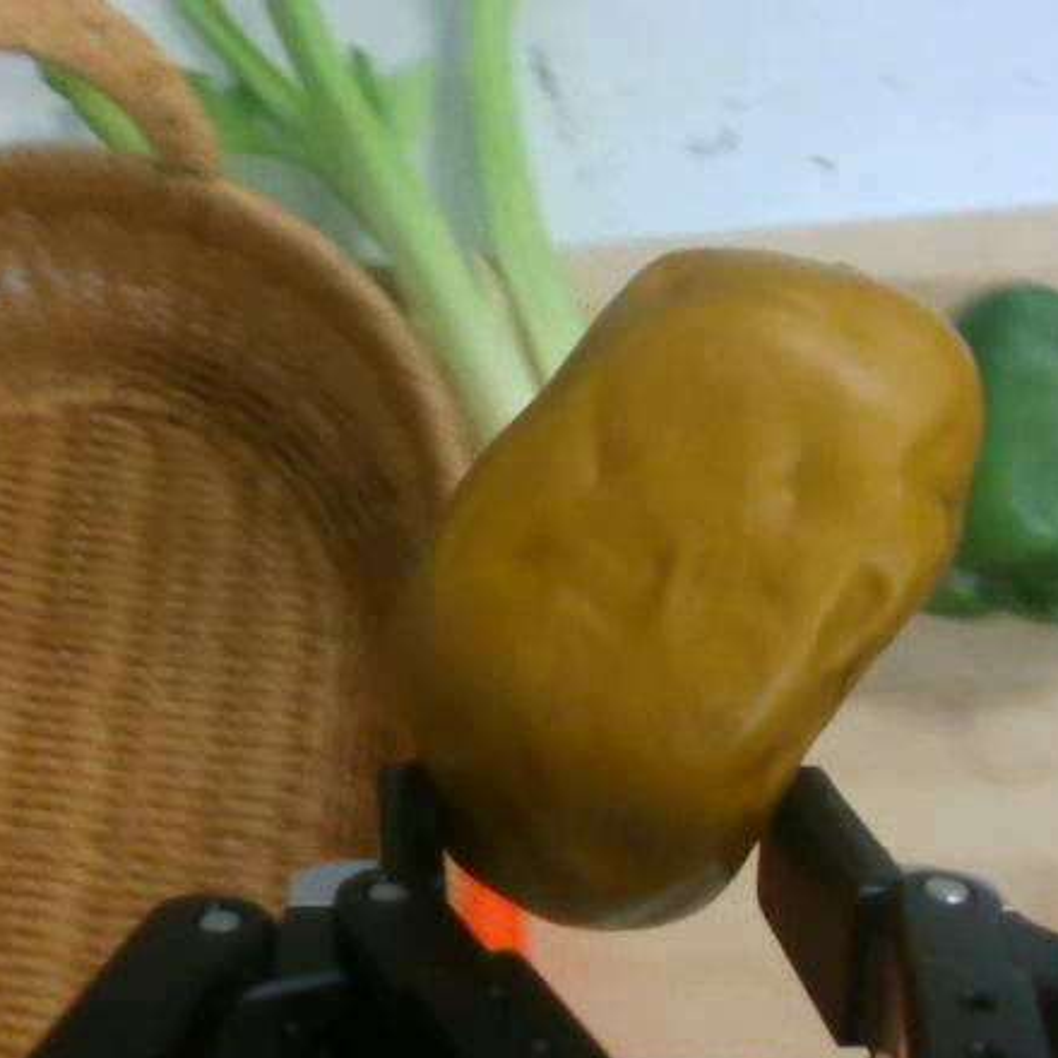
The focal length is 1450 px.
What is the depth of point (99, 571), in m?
0.44
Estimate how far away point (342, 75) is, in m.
0.43
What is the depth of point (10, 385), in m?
0.46
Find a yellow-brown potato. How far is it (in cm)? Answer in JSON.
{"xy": [681, 554], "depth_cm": 14.4}
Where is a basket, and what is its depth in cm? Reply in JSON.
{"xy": [25, 474], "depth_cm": 45.2}
